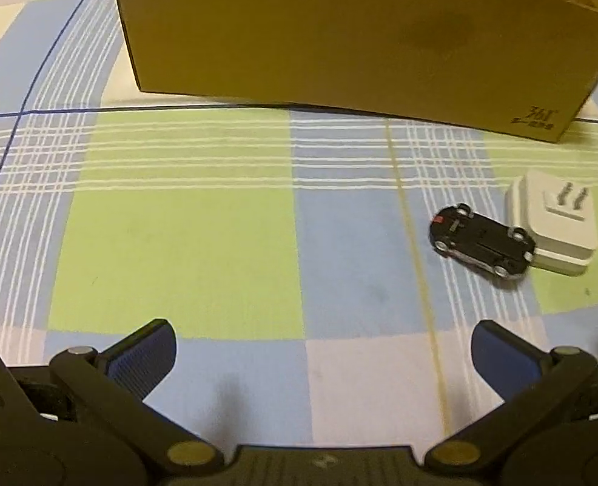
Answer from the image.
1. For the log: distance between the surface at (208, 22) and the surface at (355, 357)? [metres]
0.217 meters
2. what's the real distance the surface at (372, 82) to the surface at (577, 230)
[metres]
0.169 meters
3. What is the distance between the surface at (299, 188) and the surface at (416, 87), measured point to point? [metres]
0.107 meters
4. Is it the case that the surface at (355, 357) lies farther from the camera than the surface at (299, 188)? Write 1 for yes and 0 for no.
0
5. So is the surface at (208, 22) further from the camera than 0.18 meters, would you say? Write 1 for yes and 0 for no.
1
